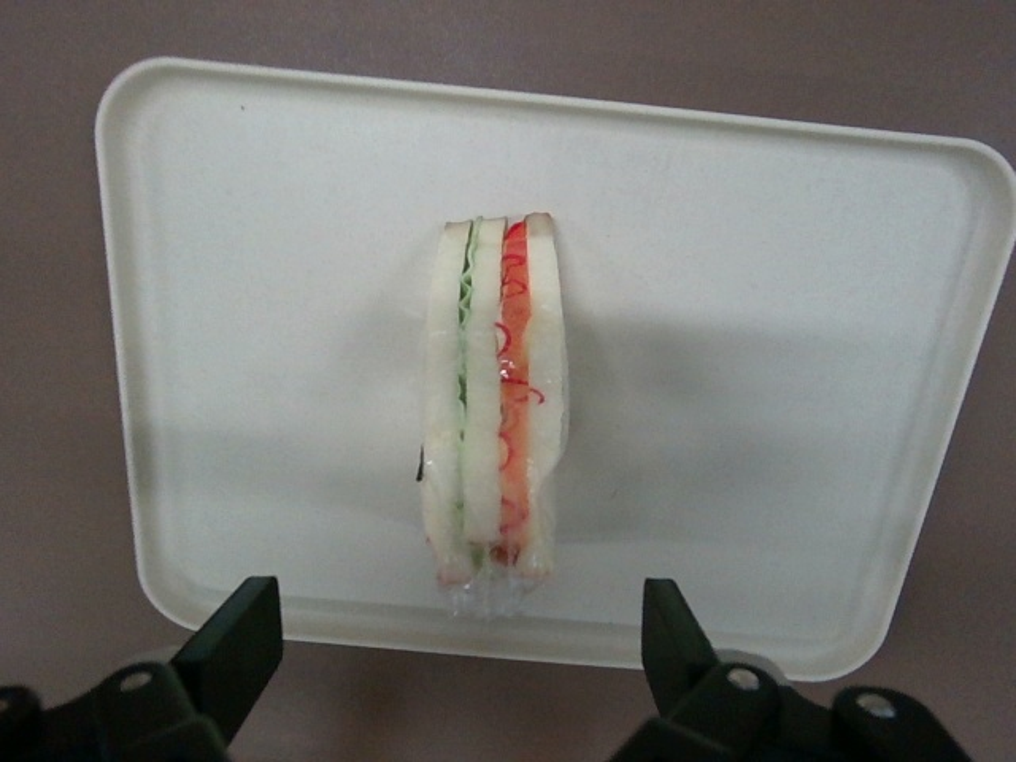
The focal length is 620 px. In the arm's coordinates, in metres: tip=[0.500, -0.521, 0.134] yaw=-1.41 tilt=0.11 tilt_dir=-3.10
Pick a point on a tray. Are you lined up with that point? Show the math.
Tray: pixel (781, 284)
Going straight down, the gripper lands at: (475, 519)
Offset right in the picture ≈ 0.130 m
Offset up in the picture ≈ 0.065 m
Picture right, in the arm's axes = (cos(yaw), sin(yaw)) = (cos(-1.41), sin(-1.41)) = (0.160, -0.987)
Picture up, in the arm's axes = (-sin(yaw), cos(yaw)) = (0.987, 0.160)
Move = offset right · picture right + offset up · picture up = 0.130 · (0.160, -0.987) + 0.065 · (0.987, 0.160) = (0.085, -0.118) m
Goal = tip + move = (0.500, -0.521) + (0.085, -0.118) = (0.585, -0.639) m
Length of the move = √(0.085² + (-0.118)²) = 0.145 m
Lined up (within 0.02 m)? 0.145 ≥ 0.02, so no
